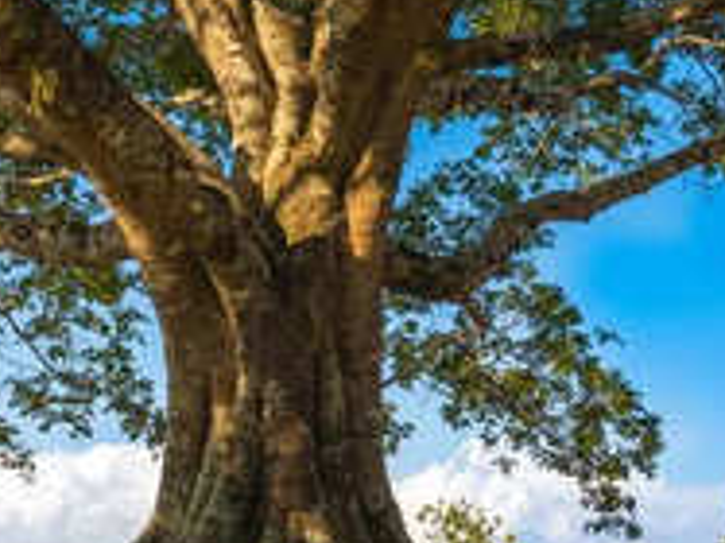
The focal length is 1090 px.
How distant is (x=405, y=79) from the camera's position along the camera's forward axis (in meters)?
7.76

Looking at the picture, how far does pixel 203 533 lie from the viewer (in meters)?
7.38

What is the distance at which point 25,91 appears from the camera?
553cm

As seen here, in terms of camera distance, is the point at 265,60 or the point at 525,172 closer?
the point at 265,60

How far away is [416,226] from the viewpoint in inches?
504

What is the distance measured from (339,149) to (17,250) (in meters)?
2.65

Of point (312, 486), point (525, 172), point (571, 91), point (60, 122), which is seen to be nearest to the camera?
point (60, 122)

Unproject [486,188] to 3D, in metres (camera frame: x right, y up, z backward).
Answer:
(1.40, 1.01, -13.01)

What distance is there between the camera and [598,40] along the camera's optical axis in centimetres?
805

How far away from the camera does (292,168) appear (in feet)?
26.5

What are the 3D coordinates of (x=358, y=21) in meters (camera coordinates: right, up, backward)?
(-0.04, 1.58, -6.78)

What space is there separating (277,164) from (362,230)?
33.3 inches

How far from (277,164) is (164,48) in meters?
3.45

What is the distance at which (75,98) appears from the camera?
18.5 feet

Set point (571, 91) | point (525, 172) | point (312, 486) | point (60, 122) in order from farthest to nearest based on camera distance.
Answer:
1. point (525, 172)
2. point (571, 91)
3. point (312, 486)
4. point (60, 122)

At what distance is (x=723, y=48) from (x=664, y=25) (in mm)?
2603

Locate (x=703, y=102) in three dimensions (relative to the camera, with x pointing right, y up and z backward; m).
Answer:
(3.01, 1.55, -10.15)

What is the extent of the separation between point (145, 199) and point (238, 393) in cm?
183

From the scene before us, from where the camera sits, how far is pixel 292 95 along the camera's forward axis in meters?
8.18

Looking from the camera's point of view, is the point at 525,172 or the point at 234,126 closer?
the point at 234,126

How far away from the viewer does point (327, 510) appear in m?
7.51

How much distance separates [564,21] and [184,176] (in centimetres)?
483
